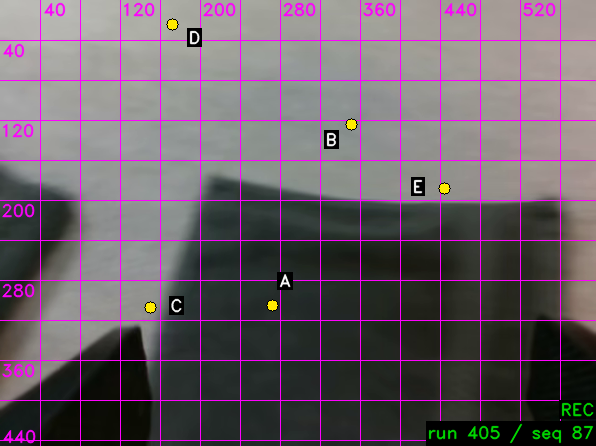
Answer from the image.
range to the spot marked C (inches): 17.1
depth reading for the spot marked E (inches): 16.7
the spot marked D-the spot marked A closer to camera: spot marked A
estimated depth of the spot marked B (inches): 18.0
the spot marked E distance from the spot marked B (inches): 3.6
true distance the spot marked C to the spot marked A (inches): 3.8
